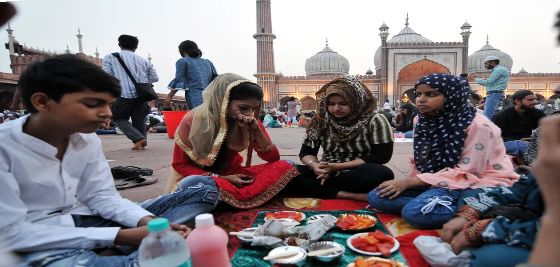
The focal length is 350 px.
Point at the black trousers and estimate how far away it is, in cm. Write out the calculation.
Position in the image: (338, 183)
Edge pixels: (282, 189), (394, 174)
Apparent size = √((394 - 282)² + (189 - 174)²) = 113 px
Actual size ≈ 59.8 cm
Distance = focal length · actual size / apparent size = 350 · 59.8 / 113 = 185.2 cm
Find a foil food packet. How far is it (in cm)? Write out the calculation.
Position in the image: (291, 234)
Edge pixels: (253, 238), (333, 226)
Apparent size = √((333 - 253)² + (238 - 226)²) = 81 px
Actual size ≈ 30.3 cm
Distance = focal length · actual size / apparent size = 350 · 30.3 / 81 = 130.9 cm
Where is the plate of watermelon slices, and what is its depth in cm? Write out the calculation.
Position in the image: (373, 243)
Edge pixels: (346, 241), (400, 246)
Apparent size = √((400 - 346)² + (246 - 241)²) = 54 px
Actual size ≈ 19.5 cm
Distance = focal length · actual size / apparent size = 350 · 19.5 / 54 = 126.4 cm
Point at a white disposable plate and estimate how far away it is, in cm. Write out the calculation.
Position in the image: (369, 253)
Edge pixels: (346, 243), (398, 248)
Apparent size = √((398 - 346)² + (248 - 243)²) = 52 px
Actual size ≈ 18.8 cm
Distance = focal length · actual size / apparent size = 350 · 18.8 / 52 = 126.5 cm
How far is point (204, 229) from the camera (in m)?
0.918
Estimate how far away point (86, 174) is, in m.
1.192
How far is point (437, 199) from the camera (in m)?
1.418
